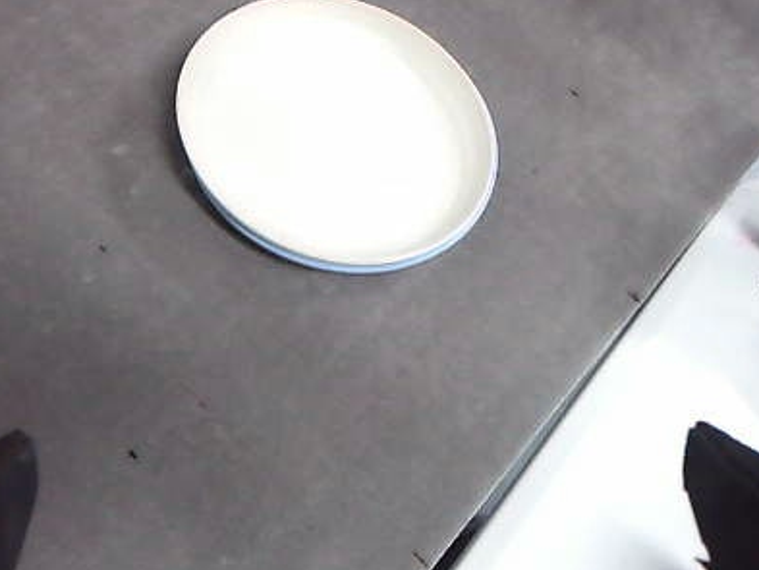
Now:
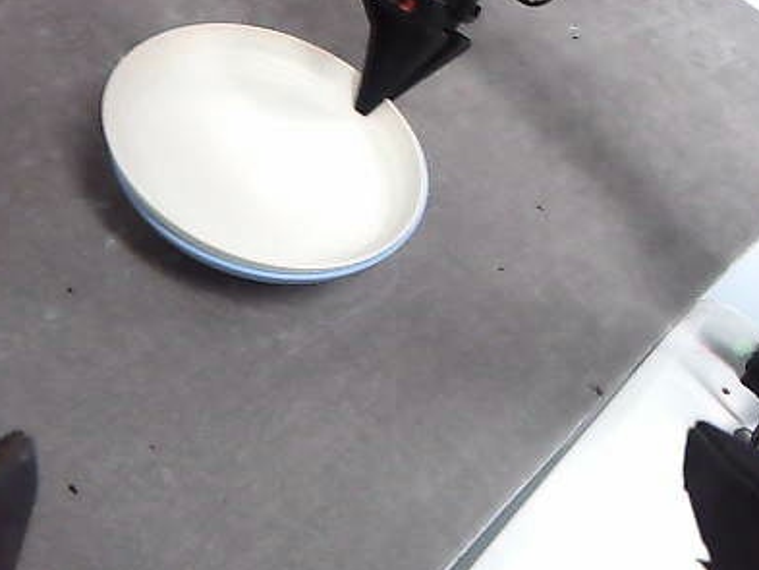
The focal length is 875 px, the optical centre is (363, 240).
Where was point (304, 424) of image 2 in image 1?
[344, 365]
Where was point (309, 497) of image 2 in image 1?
[355, 439]
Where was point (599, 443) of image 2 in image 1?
[635, 352]
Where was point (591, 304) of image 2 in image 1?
[628, 199]
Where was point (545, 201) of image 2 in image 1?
[580, 84]
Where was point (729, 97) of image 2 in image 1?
out of view
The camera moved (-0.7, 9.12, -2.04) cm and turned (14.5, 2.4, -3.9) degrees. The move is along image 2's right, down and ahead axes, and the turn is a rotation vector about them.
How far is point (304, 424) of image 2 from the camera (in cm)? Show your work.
Match in image 1: (344, 365)
Lens distortion: small
Without the rotation = (344, 365) rotated by (-14.5, -2.4, 3.9) degrees = (287, 602)
Parallax in y = 602 - 424 = 178 px
Pixels from centre = 602 - 240 = 362 px
Depth = (focal length * move down - pixels from centre * move ahead) / parallax = (875 * 9.12 - 362 * (-2.04)) / 178 = (7980 - (-738.48)) / 178 = 8718.48 / 178 = 49.0 cm
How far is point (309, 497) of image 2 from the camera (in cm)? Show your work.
Match in image 1: (355, 439)
Lens distortion: small
Without the rotation = (355, 439) rotated by (-14.5, -2.4, 3.9) degrees = (293, 690)
Parallax in y = 690 - 497 = 193 px
Pixels from centre = 690 - 240 = 450 px
Depth = (focal length * move down - pixels from centre * move ahead) / parallax = (875 * 9.12 - 450 * (-2.04)) / 193 = (7980 - (-918)) / 193 = 8898 / 193 = 46.1 cm
